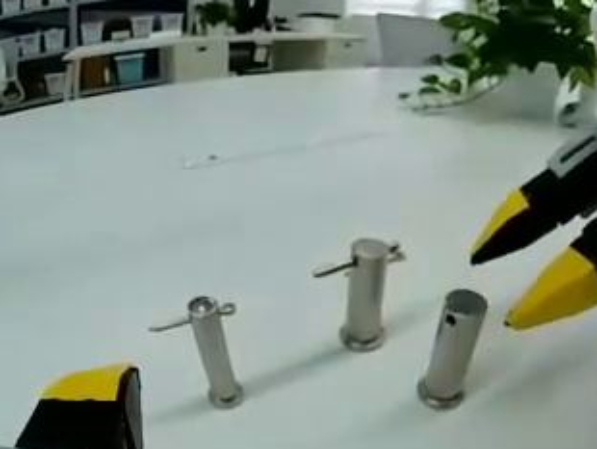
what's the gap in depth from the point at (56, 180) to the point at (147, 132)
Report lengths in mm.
162 mm
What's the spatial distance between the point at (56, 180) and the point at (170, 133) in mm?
205 mm
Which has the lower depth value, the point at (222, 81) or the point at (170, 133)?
the point at (170, 133)
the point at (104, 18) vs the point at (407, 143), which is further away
the point at (104, 18)
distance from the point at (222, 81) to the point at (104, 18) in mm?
4200 mm
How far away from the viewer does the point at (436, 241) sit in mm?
330 mm
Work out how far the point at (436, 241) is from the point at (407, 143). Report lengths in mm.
271 mm
